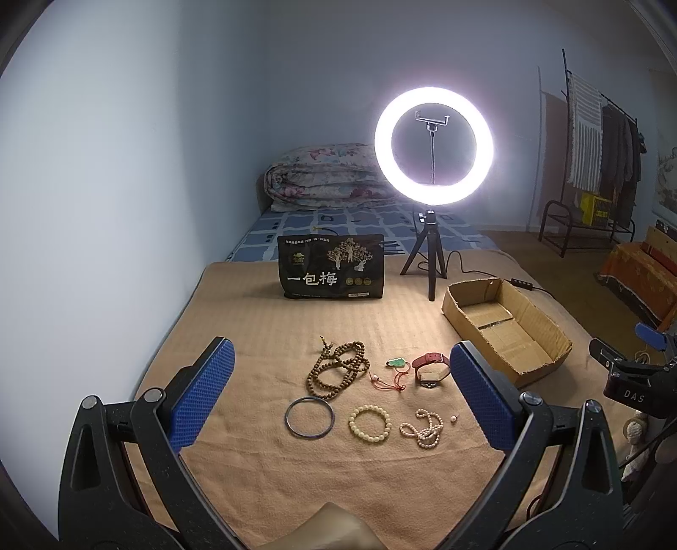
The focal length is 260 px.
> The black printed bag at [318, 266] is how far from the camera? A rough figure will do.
57 centimetres.
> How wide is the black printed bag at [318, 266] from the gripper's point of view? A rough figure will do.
14 centimetres.
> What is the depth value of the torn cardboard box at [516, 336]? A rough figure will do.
43 centimetres.
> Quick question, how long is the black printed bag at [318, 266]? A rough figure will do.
23 centimetres.
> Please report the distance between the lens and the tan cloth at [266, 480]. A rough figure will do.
24 centimetres.
